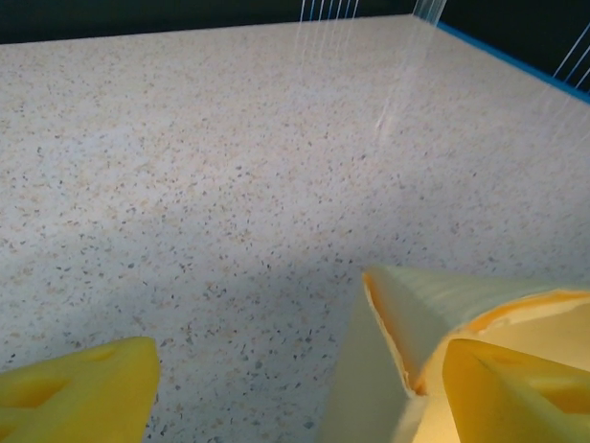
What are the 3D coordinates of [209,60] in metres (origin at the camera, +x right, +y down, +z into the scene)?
(-0.092, -0.173, 0.400)

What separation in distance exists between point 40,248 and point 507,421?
0.745ft

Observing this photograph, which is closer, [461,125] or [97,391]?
[97,391]

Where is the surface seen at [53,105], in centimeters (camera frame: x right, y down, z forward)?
(-19.5, -9.3, 29.7)

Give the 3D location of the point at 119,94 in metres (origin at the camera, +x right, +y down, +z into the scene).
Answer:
(-0.154, -0.112, 0.325)

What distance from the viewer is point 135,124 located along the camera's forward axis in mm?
298

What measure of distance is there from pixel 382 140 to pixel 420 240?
4.79 inches

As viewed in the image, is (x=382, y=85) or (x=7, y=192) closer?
(x=7, y=192)

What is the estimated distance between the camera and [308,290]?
216 millimetres

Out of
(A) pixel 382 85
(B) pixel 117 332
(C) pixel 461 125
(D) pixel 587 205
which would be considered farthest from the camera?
(A) pixel 382 85

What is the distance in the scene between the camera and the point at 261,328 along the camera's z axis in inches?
7.64

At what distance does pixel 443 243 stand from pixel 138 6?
0.418 metres

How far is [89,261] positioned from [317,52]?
0.378 metres

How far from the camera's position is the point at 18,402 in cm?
6.8

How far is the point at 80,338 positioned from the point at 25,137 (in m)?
0.175

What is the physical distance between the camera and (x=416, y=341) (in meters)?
0.073

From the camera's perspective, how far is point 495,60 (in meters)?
0.563

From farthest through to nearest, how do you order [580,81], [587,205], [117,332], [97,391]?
[580,81]
[587,205]
[117,332]
[97,391]

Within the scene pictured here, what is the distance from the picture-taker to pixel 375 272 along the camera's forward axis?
97mm

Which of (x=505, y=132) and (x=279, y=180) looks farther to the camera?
(x=505, y=132)

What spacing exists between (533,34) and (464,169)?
41.9cm

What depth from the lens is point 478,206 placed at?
0.299 m

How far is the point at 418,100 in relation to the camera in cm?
41.8
